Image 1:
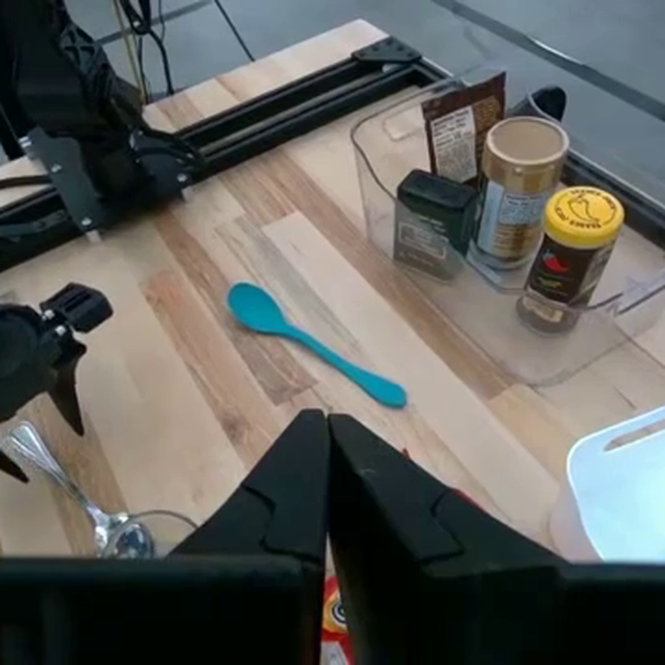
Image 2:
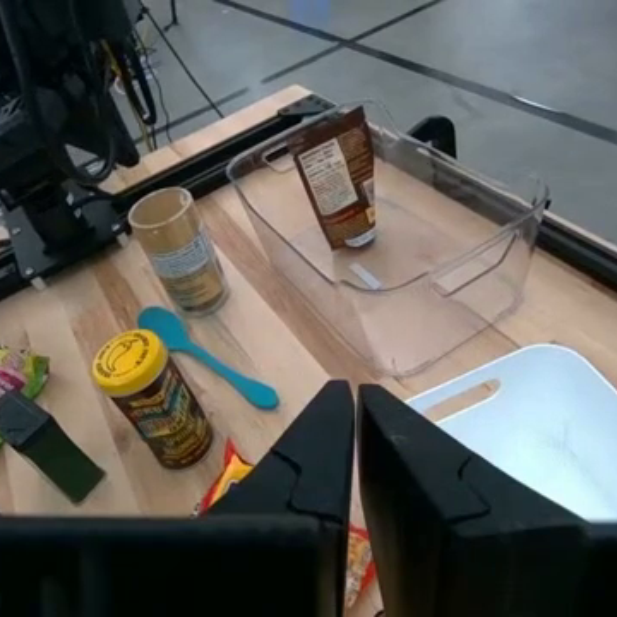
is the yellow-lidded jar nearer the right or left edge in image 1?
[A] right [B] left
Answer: A
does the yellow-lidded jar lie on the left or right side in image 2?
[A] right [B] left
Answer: B
